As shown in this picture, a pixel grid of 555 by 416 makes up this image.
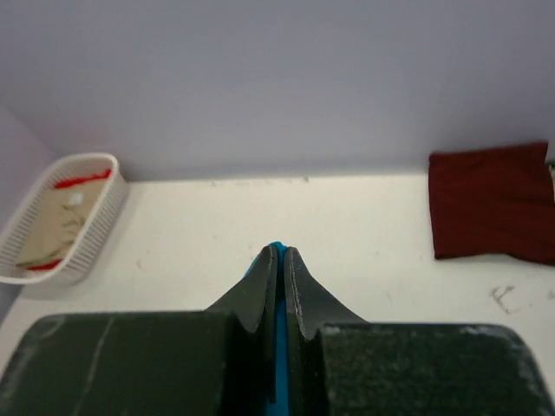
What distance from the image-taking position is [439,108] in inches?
23.65

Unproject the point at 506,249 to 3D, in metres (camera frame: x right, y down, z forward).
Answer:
(0.365, 0.059, 0.556)

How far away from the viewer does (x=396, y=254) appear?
625 mm

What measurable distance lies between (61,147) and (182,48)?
532 millimetres

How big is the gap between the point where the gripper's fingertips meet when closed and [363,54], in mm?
492

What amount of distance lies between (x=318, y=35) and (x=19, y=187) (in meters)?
0.806

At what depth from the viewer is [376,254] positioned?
25.01 inches

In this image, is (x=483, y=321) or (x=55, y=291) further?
(x=55, y=291)

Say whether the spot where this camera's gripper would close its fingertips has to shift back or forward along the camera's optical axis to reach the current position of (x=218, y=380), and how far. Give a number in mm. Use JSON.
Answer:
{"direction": "back", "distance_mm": 115}

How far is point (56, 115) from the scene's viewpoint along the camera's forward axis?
790 millimetres

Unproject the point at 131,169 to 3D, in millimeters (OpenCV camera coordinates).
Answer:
(-415, -119, 920)

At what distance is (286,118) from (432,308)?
0.437 metres

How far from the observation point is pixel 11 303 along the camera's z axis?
2.603 feet

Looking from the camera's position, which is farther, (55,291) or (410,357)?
(55,291)

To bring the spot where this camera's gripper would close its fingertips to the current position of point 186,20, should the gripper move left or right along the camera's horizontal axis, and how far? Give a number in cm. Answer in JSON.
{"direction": "left", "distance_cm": 15.7}

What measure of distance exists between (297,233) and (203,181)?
0.301 metres

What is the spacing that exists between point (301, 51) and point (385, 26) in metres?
0.134

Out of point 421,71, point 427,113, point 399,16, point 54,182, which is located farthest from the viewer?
point 54,182

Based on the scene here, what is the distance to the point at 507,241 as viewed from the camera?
563 mm

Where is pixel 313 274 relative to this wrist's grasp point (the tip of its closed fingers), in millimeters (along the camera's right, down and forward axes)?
(56, 97, 494)

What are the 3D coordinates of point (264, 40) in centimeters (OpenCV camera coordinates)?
(-3.3, -28.0, 54.8)

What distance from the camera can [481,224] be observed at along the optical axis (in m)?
0.590

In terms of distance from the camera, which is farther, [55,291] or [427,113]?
[55,291]

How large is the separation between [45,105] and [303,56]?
0.611m

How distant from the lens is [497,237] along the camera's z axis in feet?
1.869

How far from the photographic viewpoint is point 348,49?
53.8cm

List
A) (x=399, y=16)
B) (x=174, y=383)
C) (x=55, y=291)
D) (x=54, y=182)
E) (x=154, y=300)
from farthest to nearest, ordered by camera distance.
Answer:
(x=54, y=182)
(x=55, y=291)
(x=154, y=300)
(x=399, y=16)
(x=174, y=383)
